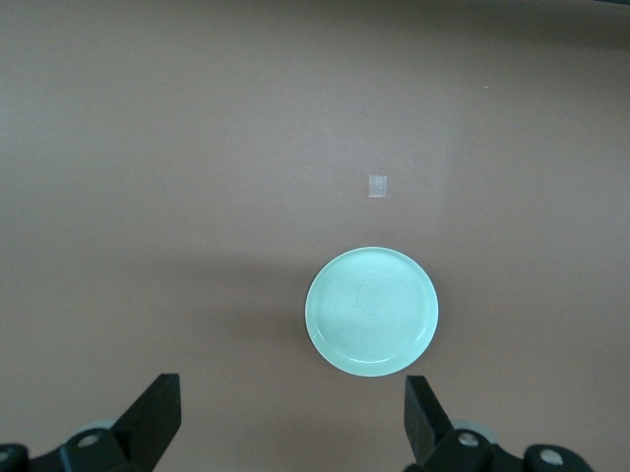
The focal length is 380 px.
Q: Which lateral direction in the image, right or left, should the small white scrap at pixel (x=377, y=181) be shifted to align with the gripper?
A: left
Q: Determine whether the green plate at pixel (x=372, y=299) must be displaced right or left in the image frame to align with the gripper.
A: left
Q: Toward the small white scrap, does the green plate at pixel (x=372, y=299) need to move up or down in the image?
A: up
